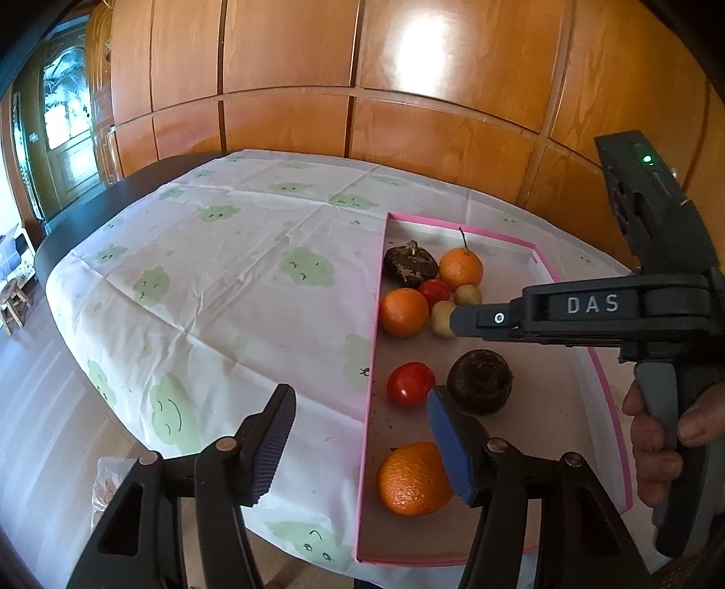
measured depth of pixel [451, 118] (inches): 15.8
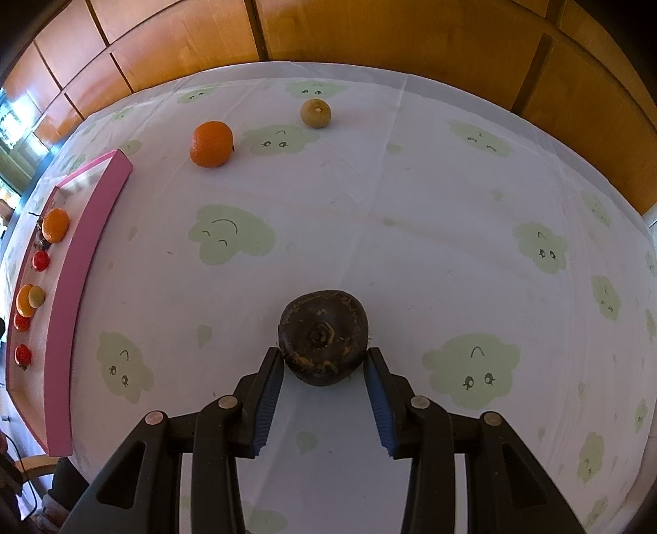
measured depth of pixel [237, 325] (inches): 5.3
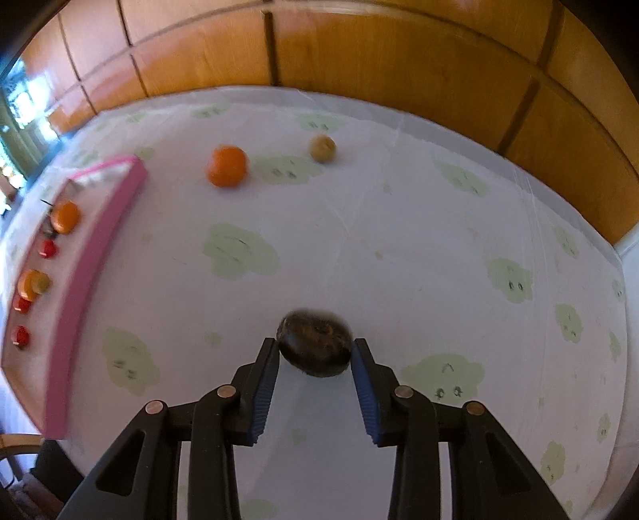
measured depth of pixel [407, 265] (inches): 6.8
